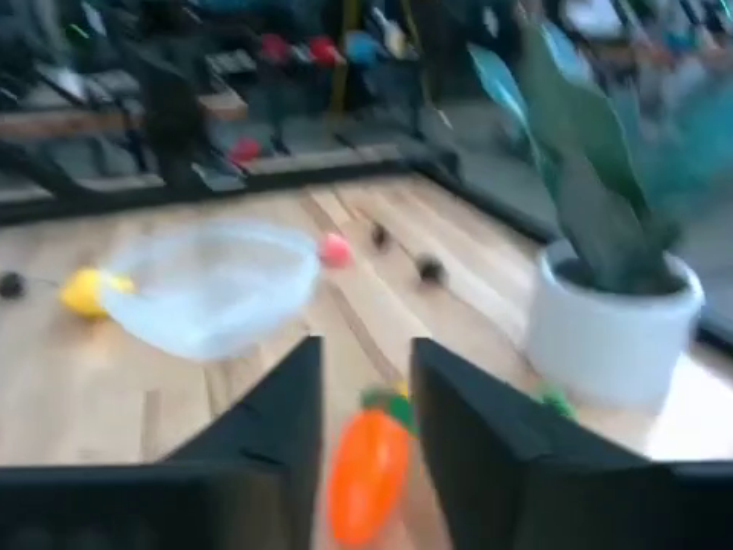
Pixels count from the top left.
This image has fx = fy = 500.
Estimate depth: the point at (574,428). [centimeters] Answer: 7.0 cm
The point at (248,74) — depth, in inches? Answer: 22.4 in
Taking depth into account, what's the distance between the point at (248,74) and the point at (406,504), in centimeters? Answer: 49.3 cm
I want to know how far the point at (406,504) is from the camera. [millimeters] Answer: 267 mm
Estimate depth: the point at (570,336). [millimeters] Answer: 331 mm
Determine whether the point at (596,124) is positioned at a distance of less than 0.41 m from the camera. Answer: yes
